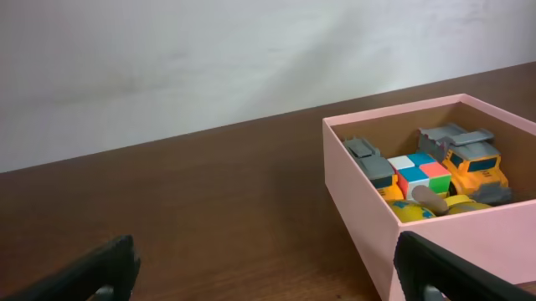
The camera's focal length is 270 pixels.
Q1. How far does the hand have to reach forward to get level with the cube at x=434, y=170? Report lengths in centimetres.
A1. 19.3 cm

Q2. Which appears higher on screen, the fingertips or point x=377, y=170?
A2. point x=377, y=170

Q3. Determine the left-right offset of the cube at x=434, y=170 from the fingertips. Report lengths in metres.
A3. right by 0.187 m

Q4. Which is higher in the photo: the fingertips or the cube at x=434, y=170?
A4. the cube at x=434, y=170

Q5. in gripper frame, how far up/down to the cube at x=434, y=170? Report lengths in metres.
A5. down by 0.082 m

